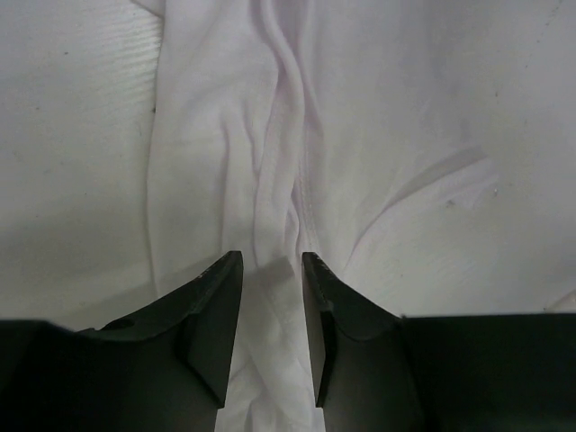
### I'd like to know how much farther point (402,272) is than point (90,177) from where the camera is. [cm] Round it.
7

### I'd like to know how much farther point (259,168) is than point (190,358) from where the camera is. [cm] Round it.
9

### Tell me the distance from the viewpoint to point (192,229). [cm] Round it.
15

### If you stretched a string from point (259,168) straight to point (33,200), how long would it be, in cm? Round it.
9

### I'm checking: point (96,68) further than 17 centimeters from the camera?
Nope

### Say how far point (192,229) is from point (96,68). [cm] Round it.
7

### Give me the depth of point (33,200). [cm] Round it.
13

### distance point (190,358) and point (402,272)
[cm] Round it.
16

